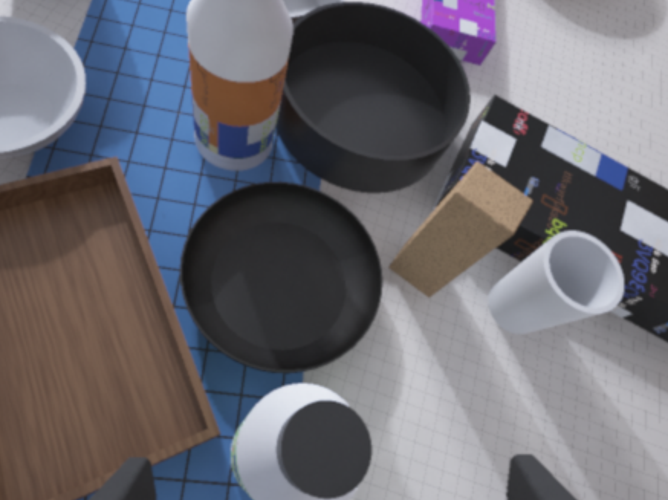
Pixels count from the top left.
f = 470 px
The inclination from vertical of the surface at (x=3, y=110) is 90 deg.
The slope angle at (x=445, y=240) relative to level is 90 deg.
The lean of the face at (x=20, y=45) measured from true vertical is 33 deg.
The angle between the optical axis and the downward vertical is 28 deg.
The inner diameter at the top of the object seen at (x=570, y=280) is 4.7 cm.
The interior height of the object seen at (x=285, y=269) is 2.4 cm.
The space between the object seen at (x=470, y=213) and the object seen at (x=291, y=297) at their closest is 1.7 cm.
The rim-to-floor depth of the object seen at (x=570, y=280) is 6.8 cm.
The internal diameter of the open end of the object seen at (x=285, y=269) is 12.7 cm.
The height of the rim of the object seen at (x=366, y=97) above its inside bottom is 3.6 cm.
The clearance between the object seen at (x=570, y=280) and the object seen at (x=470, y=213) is 3.1 cm.
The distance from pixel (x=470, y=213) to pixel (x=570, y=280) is 12.3 cm.
